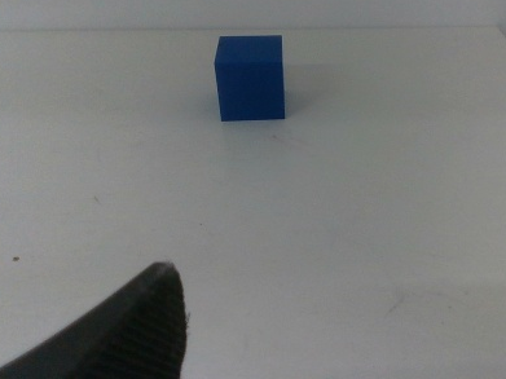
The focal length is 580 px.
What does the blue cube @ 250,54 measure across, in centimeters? 5.0 centimeters
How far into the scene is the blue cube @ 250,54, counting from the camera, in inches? 17.8 inches
